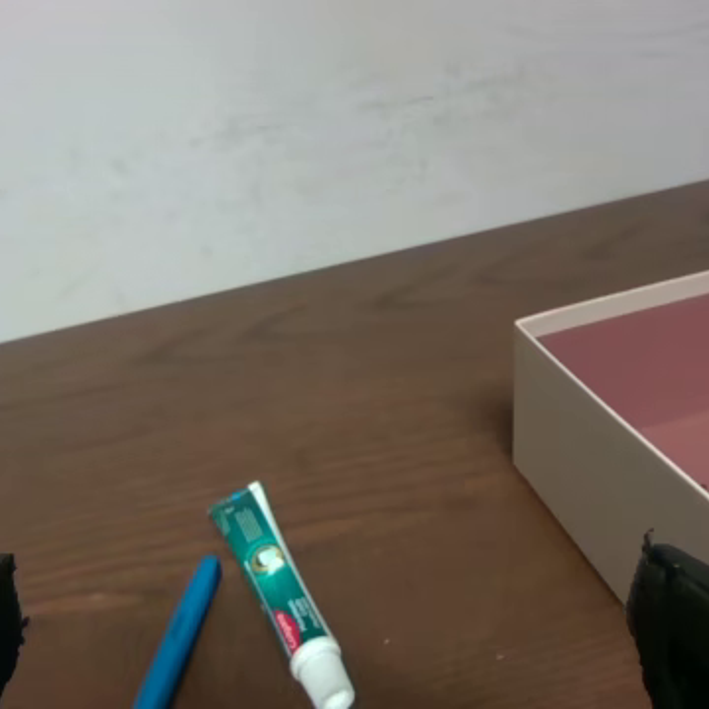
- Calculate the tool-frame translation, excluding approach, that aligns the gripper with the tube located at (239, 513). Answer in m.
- Shift 0.038 m to the left and 0.151 m down.
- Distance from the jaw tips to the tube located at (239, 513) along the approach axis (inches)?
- Roughly 7.7 in ahead of the tips.
